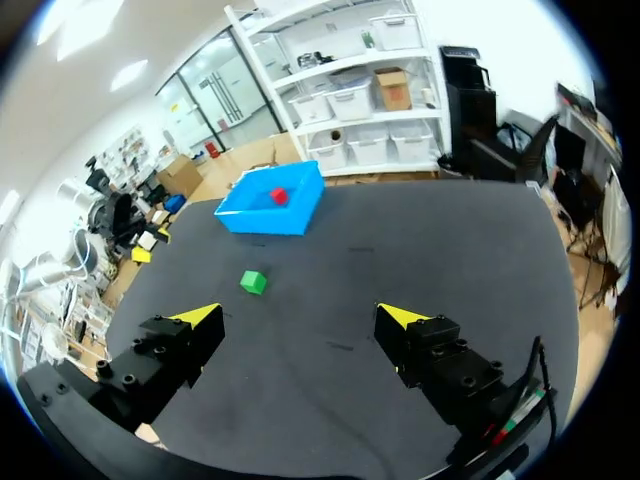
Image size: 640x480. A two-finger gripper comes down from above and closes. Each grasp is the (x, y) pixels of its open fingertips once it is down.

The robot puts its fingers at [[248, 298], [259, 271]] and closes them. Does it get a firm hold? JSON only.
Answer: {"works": true}

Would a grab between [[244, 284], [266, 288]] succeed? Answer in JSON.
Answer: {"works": true}

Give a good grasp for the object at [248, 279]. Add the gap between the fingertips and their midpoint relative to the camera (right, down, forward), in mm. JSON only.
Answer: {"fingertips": [[237, 295], [276, 275]], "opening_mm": 85, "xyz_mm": [-92, 93, 362]}

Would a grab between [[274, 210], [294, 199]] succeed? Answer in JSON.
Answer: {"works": false, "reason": "misses"}

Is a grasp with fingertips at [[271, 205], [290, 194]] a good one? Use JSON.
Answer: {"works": true}

